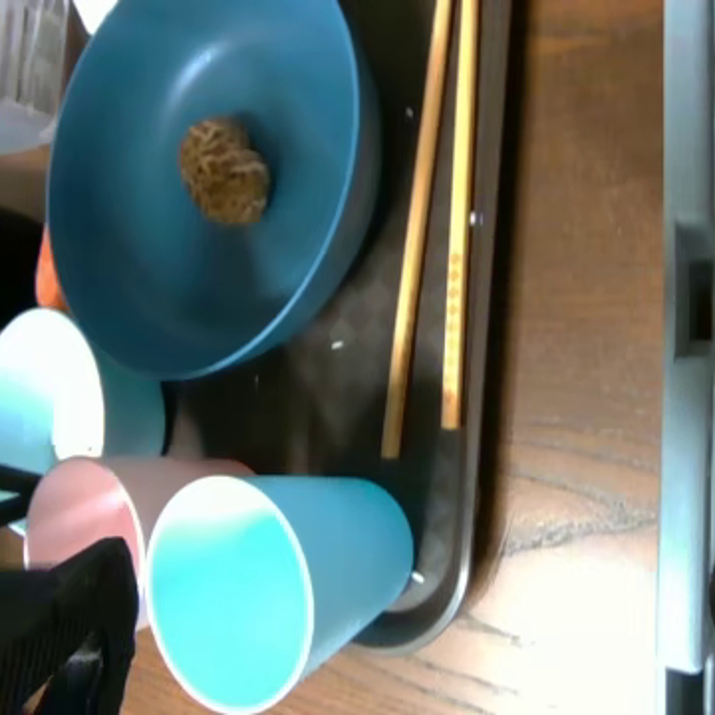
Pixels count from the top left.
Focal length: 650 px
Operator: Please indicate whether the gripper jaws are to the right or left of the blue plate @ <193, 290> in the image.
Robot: Right
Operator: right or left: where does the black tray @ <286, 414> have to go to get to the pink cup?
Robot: Left
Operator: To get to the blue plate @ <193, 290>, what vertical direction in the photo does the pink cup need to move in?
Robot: Up
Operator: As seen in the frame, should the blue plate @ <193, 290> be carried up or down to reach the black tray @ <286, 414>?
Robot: Down
